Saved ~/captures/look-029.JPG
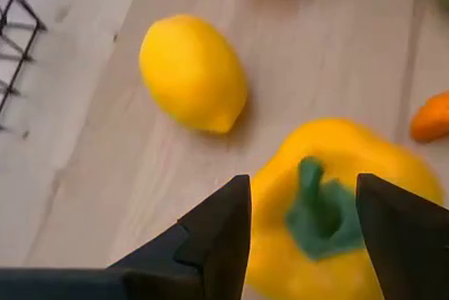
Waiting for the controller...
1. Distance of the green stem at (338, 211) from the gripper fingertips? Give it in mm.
From the fingertips, the distance to the green stem at (338, 211) comes to 20 mm.
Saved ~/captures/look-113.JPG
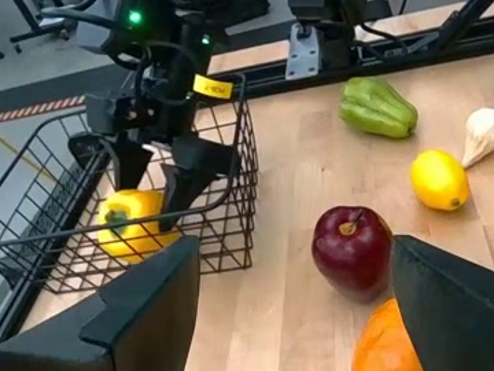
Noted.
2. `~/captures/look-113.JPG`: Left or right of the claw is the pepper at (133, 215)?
To bring the tool in line with the pepper at (133, 215), nudge it left.
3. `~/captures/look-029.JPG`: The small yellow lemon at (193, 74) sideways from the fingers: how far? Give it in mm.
Compared with the fingertips, the small yellow lemon at (193, 74) sits off to the side by 46 mm to the left.
